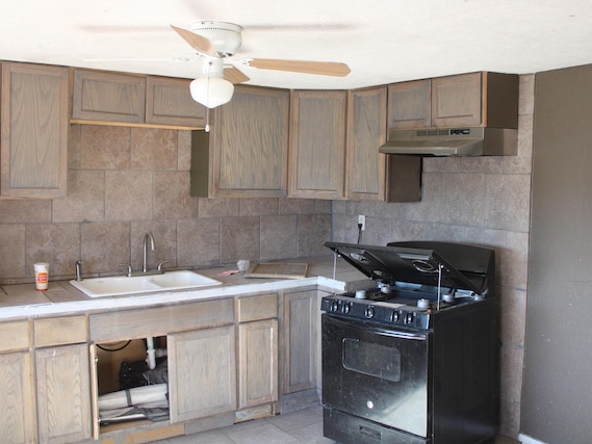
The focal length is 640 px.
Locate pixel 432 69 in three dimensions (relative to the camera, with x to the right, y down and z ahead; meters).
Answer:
(0.71, -0.80, 3.35)

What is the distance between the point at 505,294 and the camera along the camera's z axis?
367cm

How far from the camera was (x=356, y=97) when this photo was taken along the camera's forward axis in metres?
4.10

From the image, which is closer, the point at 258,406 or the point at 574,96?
the point at 574,96

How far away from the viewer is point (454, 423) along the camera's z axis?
3299 millimetres

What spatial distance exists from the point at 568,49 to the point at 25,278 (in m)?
3.11

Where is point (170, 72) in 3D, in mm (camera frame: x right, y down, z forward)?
(-710, -845, 3587)

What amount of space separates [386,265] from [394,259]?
199 mm

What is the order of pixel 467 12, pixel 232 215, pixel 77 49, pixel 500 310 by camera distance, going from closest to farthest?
pixel 467 12
pixel 77 49
pixel 500 310
pixel 232 215

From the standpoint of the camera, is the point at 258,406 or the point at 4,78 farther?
the point at 258,406

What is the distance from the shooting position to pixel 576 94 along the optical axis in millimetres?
3287

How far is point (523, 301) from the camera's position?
11.8 feet

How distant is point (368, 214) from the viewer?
15.2ft

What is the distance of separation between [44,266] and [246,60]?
1905mm

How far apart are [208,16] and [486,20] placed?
101cm

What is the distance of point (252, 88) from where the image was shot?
4098mm

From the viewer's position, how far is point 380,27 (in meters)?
2.46

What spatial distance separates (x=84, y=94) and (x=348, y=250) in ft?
5.54

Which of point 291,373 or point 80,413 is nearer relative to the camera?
point 80,413

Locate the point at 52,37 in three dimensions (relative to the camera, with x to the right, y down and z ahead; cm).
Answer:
(-105, -79, 273)

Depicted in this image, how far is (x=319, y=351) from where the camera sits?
4.11 meters

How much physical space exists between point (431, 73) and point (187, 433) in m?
2.45

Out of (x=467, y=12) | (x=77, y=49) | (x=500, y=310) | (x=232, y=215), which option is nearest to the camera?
(x=467, y=12)
